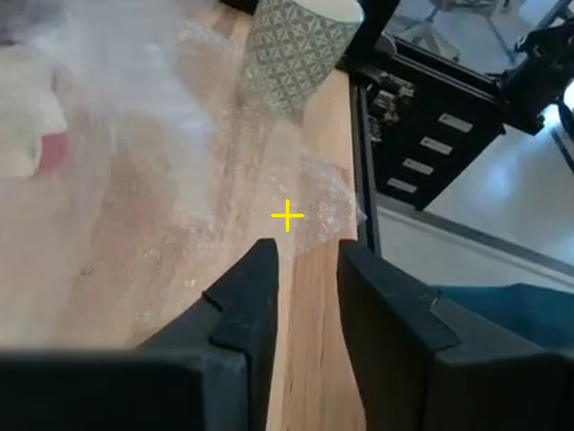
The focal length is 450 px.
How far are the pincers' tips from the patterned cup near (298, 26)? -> approximately 268mm
